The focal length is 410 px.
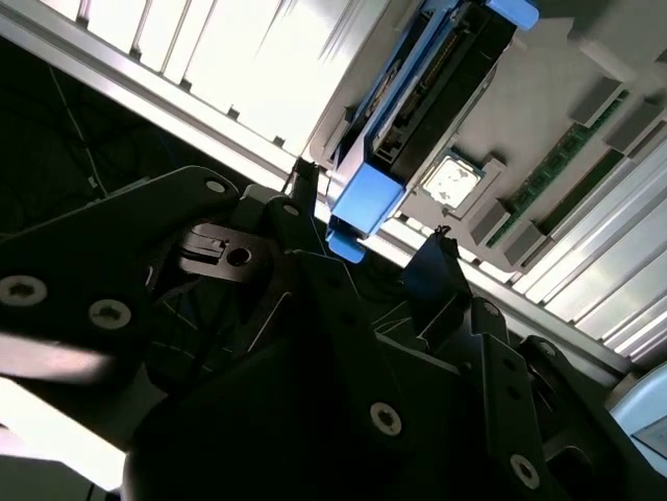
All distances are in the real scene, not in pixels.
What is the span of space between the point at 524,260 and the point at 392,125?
216mm

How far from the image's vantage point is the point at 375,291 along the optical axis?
136.4 centimetres

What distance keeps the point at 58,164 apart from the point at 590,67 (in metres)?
1.35

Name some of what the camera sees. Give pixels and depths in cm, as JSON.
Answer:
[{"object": "disk", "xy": [444, 77], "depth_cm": 14.8}]

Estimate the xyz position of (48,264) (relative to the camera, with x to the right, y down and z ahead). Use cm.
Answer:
(-4.4, 0.3, 6.4)

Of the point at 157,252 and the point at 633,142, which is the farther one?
the point at 633,142

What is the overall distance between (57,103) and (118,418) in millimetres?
1343

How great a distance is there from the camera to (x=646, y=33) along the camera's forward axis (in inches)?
5.75

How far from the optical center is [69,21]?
28.5cm

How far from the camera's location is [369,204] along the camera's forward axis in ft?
0.56

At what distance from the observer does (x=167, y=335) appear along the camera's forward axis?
1.46 metres

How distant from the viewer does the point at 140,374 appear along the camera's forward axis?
0.220ft

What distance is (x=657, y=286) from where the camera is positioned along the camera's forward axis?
358 millimetres

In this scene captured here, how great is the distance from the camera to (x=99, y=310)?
62mm

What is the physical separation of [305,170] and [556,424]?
0.341 feet

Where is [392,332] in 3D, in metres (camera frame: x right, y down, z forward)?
(0.213, 0.295, 1.453)

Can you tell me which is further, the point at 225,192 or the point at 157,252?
the point at 225,192

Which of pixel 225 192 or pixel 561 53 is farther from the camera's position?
pixel 561 53
